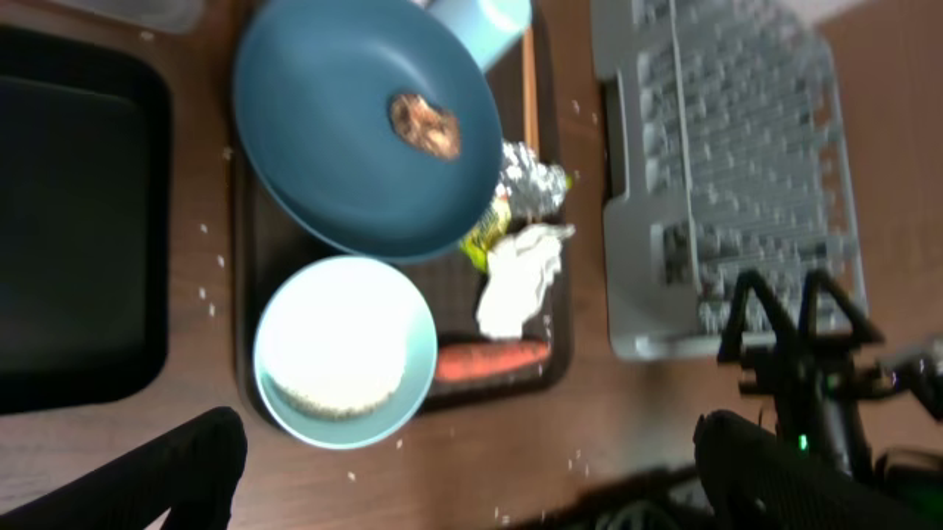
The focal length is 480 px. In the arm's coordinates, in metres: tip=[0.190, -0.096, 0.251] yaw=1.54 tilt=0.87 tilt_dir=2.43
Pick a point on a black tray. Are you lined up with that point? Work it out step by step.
Black tray: pixel (74, 221)
Spot straight below the gripper: (226, 375)
Gap right in the image ≈ -0.086 m
Gap up in the image ≈ 0.085 m
Image right, in the arm's axes = (cos(yaw), sin(yaw)) = (cos(1.54), sin(1.54)) = (0.031, 1.000)
Image up, in the arm's axes = (-sin(yaw), cos(yaw)) = (-1.000, 0.031)
Move = gap right * image right + gap up * image up = -0.086 * (0.031, 1.000) + 0.085 * (-1.000, 0.031) = (-0.088, -0.083) m
Target = tip + move = (0.190, -0.096) + (-0.088, -0.083) = (0.102, -0.179) m
Distance to move = sqrt((-0.088)^2 + (-0.083)^2) = 0.121 m
Lined up (within 0.02 m)? 0.121 >= 0.02, so no
